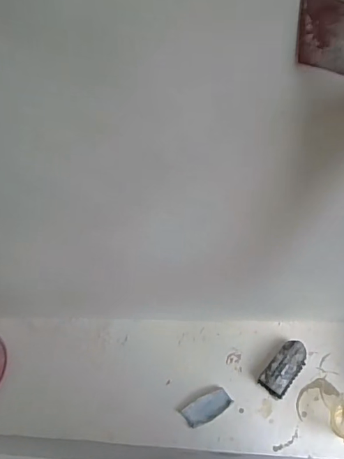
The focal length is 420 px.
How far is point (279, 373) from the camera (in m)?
0.877
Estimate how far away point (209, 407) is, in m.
0.886
